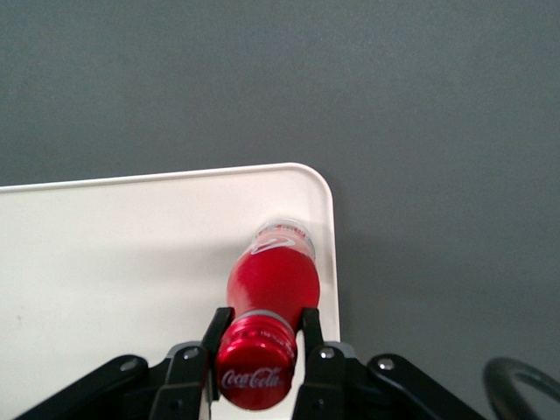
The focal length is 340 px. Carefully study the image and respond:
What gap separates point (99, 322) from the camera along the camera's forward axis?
317mm

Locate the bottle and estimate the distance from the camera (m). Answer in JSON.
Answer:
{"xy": [273, 285], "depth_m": 0.152}

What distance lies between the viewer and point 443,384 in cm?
32.2

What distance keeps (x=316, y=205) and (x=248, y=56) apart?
0.434ft

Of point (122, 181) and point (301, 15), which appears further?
point (122, 181)

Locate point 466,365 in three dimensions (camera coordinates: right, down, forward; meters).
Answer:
(0.174, 0.148, 0.318)

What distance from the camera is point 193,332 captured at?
0.316m

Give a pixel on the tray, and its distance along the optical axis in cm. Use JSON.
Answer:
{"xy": [122, 262], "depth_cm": 30.4}

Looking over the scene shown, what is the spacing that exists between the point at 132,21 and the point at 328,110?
17.1 centimetres

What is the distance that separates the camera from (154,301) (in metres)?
0.310

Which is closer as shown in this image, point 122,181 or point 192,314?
point 122,181

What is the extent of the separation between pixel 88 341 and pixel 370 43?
1.208ft

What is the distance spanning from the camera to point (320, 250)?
0.961 feet

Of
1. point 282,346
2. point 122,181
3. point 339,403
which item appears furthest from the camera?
point 122,181

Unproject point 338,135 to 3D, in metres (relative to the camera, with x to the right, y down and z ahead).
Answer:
(0.045, -0.062, 0.278)

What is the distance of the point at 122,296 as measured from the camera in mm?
311

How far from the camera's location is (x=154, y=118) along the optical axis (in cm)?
27.9

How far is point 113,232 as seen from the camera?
0.298m
